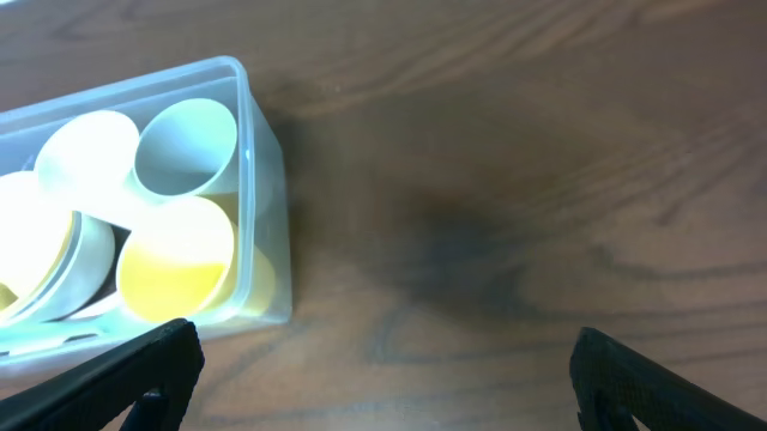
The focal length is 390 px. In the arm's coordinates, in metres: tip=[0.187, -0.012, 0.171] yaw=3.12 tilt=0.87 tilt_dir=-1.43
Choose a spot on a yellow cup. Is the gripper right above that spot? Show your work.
Yellow cup: pixel (176, 263)
Going straight down, the gripper lands at: (431, 378)
Offset right in the image ≈ -0.165 m
Offset up in the image ≈ 0.068 m
Image right, in the arm's axes = (cos(yaw), sin(yaw)) = (cos(3.12), sin(3.12)) = (-1.000, 0.022)
Image up, in the arm's axes = (-sin(yaw), cos(yaw)) = (-0.022, -1.000)
Move = offset right × image right + offset up × image up = -0.165 × (-1.000, 0.022) + 0.068 × (-0.022, -1.000) = (0.164, -0.072) m
Goal = tip + move = (0.187, -0.012) + (0.164, -0.072) = (0.351, -0.084) m
Length of the move = √(0.164² + (-0.072)²) = 0.179 m
Lined up (within 0.02 m)? 0.179 ≥ 0.02, so no
